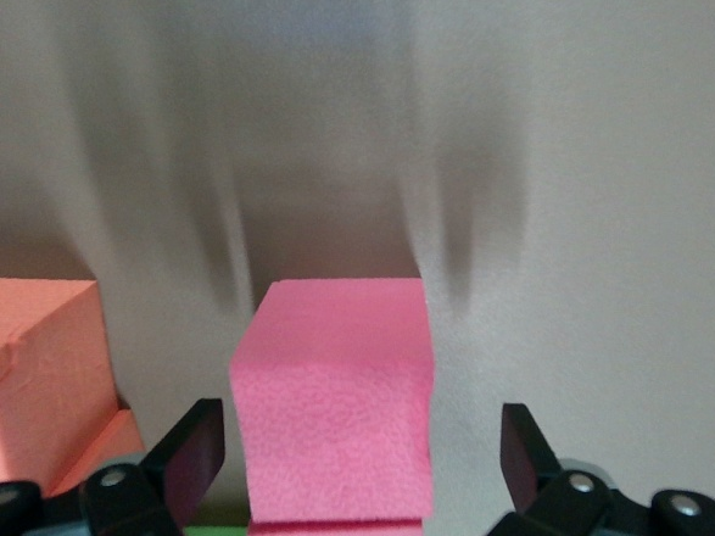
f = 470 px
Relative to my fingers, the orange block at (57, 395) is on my left.
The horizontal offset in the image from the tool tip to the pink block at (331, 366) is 0.6cm to the left.
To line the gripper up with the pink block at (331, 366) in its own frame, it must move 3.4cm up.
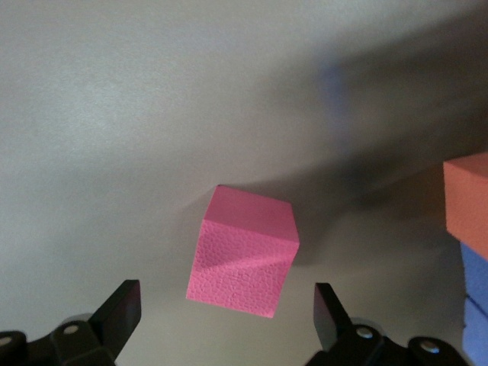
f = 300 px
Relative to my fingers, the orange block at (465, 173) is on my right.
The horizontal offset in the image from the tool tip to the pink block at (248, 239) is 1.1cm to the right.
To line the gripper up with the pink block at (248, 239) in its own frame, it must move 2.9cm up.
